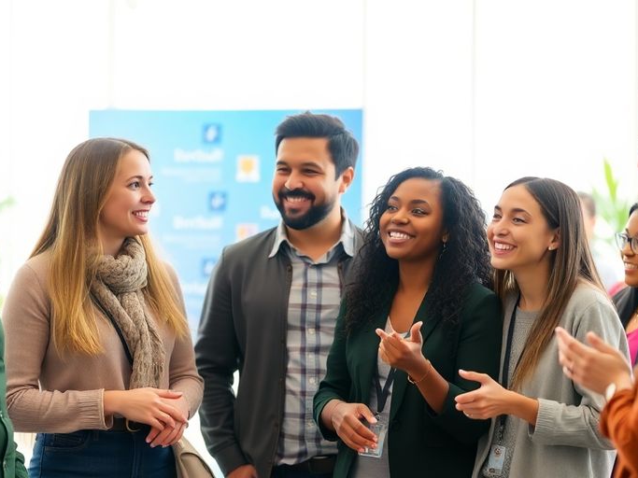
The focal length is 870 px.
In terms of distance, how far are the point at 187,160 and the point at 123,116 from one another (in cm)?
53

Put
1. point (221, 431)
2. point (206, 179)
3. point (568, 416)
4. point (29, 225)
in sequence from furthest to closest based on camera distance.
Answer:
point (29, 225)
point (206, 179)
point (221, 431)
point (568, 416)

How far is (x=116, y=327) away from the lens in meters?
2.58

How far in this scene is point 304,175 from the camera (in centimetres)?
312

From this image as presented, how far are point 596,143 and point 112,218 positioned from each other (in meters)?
4.85

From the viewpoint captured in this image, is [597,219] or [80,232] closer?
[80,232]

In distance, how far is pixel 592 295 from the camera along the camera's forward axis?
245 cm

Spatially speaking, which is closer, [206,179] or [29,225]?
[206,179]

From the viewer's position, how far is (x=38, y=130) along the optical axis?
278 inches

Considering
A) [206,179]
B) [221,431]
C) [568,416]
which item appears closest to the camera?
[568,416]

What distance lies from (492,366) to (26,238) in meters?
5.38

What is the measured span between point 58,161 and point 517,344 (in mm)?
5343

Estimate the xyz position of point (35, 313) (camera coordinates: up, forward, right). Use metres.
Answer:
(-0.21, 2.49, -0.82)

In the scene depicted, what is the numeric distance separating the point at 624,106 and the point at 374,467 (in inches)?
188

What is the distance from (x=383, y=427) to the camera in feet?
8.52

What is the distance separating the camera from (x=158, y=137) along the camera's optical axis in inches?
237

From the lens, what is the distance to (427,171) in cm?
285

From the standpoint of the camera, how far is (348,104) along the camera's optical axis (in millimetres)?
6718

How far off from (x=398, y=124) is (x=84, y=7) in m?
2.73

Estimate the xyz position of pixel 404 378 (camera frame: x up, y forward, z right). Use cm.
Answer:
(-41, 257, 25)

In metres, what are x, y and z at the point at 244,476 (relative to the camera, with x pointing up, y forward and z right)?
(-0.80, 2.92, -0.25)

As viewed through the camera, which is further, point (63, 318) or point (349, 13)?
point (349, 13)

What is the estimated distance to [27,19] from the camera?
23.1ft
